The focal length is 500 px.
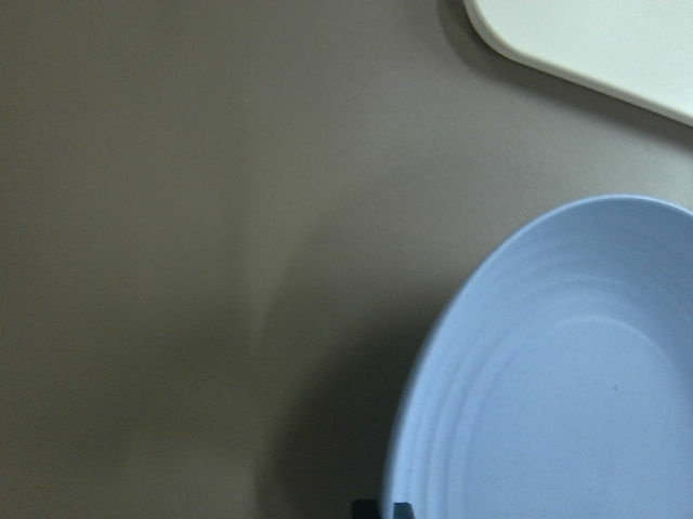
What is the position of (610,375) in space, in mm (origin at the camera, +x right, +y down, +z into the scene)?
(114, 50, 217)

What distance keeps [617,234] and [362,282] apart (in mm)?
106

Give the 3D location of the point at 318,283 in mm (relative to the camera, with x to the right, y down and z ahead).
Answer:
(-12, 9, 211)

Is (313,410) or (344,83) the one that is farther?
(344,83)

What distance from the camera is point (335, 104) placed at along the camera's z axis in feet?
0.73

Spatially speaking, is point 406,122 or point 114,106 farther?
point 406,122

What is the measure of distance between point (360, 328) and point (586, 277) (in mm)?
97

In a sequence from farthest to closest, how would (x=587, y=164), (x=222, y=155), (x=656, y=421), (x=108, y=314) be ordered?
(x=587, y=164), (x=656, y=421), (x=222, y=155), (x=108, y=314)

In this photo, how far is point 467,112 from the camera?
0.25m

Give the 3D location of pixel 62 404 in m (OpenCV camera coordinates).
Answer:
(-0.099, 0.050, 0.174)

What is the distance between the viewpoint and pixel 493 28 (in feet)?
0.82

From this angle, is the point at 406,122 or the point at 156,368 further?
the point at 406,122

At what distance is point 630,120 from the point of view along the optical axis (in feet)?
0.93

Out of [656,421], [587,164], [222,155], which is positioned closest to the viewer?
[222,155]

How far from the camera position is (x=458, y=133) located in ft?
0.80

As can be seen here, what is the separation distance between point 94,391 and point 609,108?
28.9 centimetres

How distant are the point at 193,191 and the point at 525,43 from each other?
18.3cm

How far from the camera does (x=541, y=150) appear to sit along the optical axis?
26.0 centimetres

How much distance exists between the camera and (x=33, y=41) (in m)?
0.18

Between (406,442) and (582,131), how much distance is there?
0.655 ft

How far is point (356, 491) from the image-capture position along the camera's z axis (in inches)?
8.10

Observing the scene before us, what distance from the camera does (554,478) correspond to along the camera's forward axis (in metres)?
0.20

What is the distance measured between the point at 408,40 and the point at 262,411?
181mm
